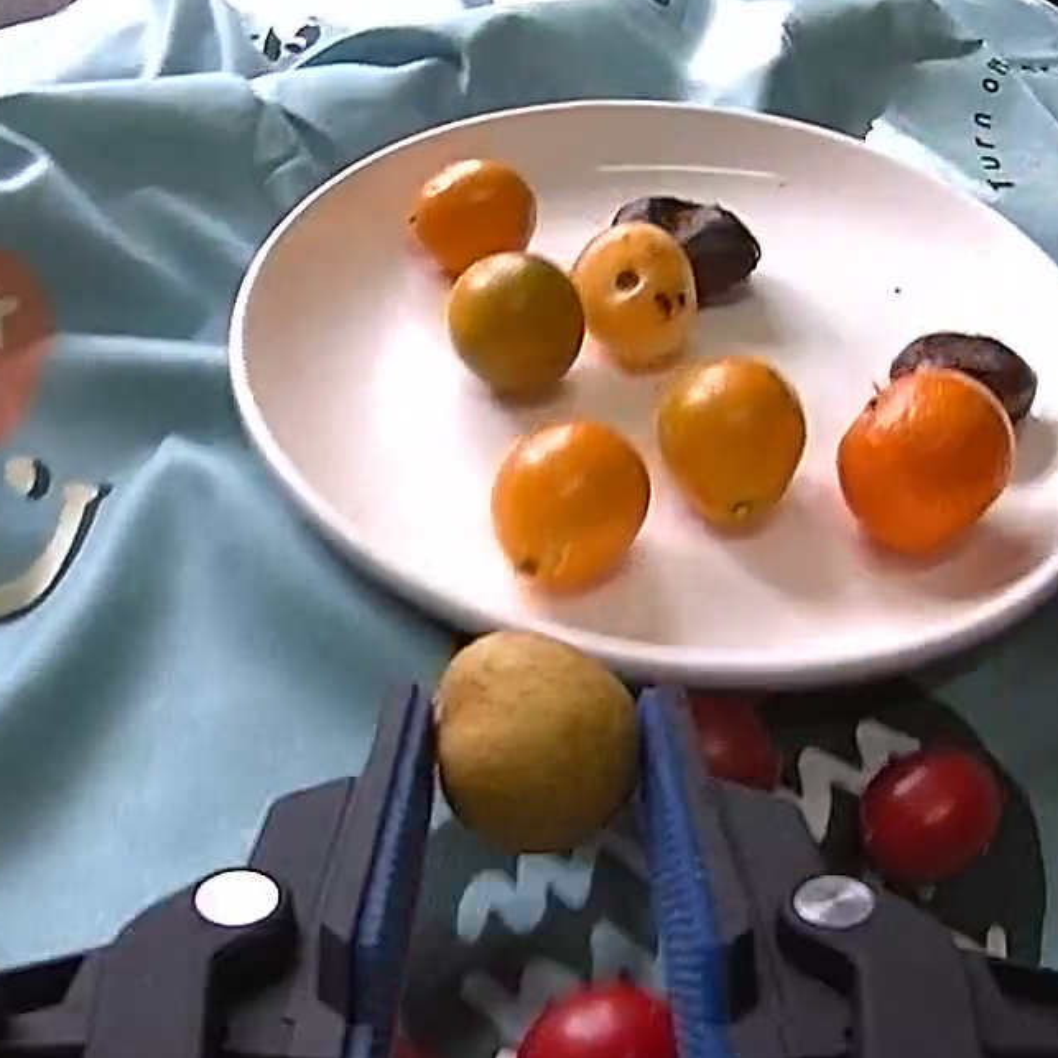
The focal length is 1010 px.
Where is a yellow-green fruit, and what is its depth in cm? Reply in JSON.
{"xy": [533, 718], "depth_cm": 12.4}
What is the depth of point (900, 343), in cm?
31.2
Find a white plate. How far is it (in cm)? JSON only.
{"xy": [361, 407], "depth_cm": 27.7}
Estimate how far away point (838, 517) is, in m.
0.255
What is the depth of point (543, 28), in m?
0.394
